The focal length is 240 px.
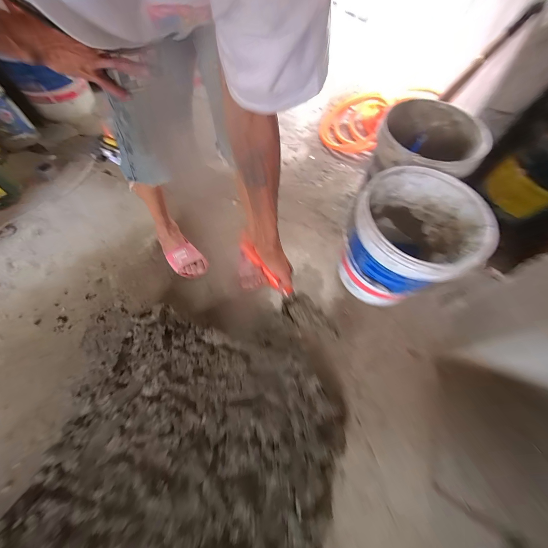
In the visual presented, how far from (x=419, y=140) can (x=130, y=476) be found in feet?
4.258

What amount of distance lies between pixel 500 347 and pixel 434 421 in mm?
282

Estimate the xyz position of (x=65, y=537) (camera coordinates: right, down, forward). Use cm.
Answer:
(-42.3, 53.6, 48.8)

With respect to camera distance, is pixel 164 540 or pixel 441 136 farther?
pixel 441 136

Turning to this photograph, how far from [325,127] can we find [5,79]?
4.621ft

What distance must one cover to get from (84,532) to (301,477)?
1.506 ft

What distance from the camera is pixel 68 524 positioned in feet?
1.639

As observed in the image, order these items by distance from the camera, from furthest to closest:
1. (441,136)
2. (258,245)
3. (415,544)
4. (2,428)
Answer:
1. (441,136)
2. (2,428)
3. (415,544)
4. (258,245)

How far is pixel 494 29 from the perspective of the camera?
2.789 feet

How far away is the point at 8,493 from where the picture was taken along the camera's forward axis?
0.548m

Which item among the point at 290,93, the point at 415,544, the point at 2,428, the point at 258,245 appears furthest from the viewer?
the point at 2,428

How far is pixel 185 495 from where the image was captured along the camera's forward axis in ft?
1.744

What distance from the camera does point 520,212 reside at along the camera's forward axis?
0.902 m

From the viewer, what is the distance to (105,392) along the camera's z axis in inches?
24.00

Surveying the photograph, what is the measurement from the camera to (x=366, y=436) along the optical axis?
25.37 inches

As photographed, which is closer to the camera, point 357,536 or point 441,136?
point 357,536

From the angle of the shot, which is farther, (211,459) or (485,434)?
(485,434)

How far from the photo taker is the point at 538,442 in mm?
629

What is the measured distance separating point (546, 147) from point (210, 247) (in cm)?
113.5

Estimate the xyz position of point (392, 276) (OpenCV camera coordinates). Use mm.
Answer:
(302, 7, 611)

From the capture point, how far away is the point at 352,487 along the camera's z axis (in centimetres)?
59.2

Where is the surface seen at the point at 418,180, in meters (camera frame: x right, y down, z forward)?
(0.408, -0.264, 0.679)

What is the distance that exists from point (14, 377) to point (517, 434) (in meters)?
1.367
